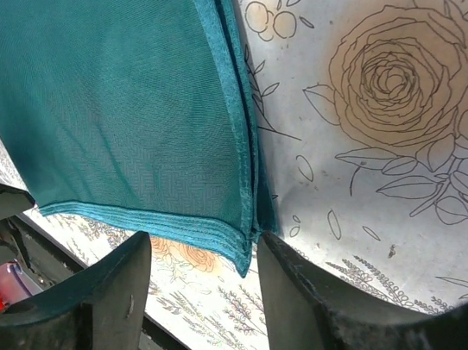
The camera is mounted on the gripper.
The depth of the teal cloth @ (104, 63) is 17.8cm.
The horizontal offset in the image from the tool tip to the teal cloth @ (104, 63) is 4.8cm left.
